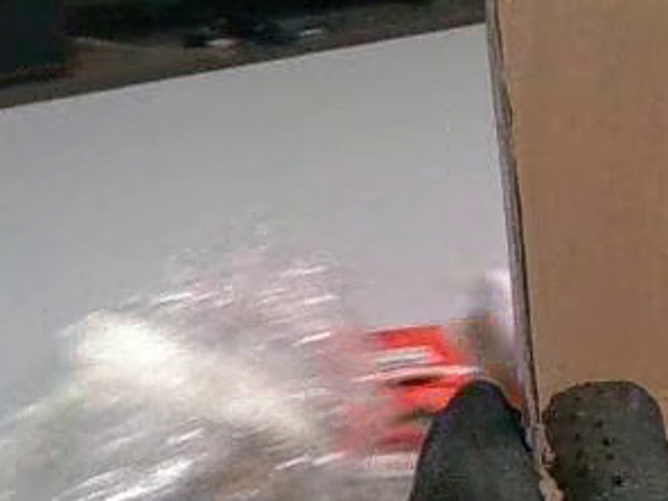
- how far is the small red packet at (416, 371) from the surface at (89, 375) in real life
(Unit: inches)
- Around 4.6 in.
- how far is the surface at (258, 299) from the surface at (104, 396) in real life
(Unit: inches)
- Around 2.4 in.
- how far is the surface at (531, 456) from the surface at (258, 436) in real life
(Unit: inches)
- Around 7.2 in.
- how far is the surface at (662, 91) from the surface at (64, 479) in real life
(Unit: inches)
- Around 6.9 in.
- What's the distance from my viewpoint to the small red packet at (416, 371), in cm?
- Around 33.1 cm.
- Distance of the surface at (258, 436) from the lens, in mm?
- Around 255 mm.
